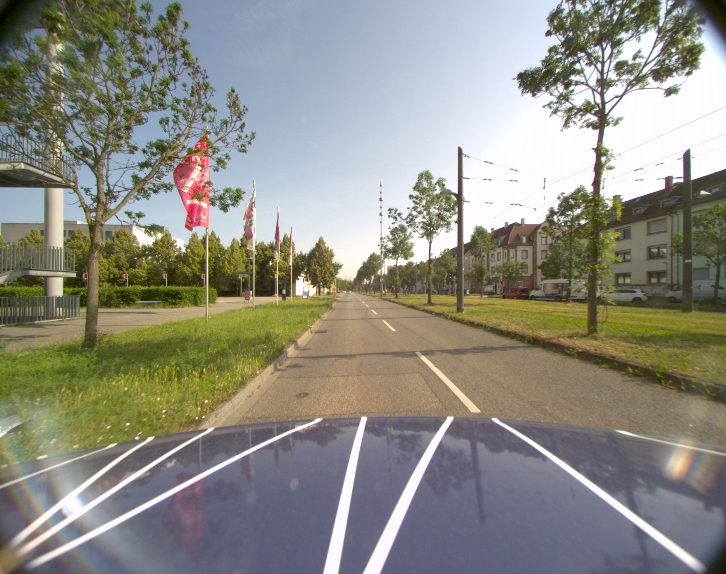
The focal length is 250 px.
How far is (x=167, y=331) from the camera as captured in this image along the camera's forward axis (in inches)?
358

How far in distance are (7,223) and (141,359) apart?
4598 inches

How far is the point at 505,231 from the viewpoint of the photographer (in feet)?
226

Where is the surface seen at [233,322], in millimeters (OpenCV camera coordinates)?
(-5133, 1284, 9995)

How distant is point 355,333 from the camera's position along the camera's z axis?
9.45 m

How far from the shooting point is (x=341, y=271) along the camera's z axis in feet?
171

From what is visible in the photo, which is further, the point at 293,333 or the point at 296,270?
the point at 296,270

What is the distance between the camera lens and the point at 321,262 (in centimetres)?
4581

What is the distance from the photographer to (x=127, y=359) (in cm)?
530

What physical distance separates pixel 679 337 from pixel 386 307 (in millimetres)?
17164

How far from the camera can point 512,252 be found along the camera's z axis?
6039cm

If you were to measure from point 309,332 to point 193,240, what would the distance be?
4667 centimetres

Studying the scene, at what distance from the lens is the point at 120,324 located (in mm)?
11542

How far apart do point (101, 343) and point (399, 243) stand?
26378 millimetres

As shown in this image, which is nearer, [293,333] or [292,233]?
[293,333]

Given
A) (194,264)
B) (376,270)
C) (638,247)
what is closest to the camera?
(638,247)

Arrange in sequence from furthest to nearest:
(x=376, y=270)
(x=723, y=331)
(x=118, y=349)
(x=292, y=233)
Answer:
(x=376, y=270) > (x=292, y=233) > (x=723, y=331) > (x=118, y=349)

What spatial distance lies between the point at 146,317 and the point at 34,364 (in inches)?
423

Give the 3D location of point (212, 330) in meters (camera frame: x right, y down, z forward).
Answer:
(-5.28, 1.42, 8.85)

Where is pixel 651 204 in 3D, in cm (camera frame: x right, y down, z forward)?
(3902, -1160, 3459)

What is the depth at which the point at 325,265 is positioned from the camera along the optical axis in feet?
154

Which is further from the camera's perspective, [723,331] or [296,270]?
[296,270]

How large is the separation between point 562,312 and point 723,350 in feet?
34.2
